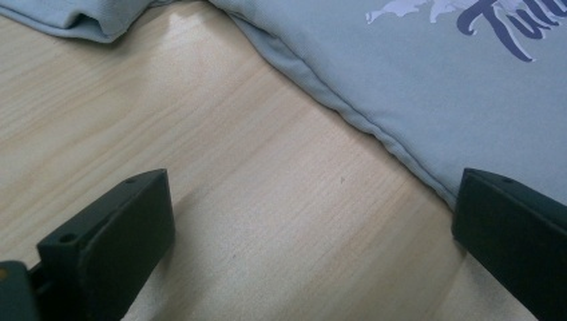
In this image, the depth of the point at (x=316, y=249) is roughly 9.2 centimetres.
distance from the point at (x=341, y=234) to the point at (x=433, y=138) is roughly 5.0 centimetres
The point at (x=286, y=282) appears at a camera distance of 8.7 centimetres.
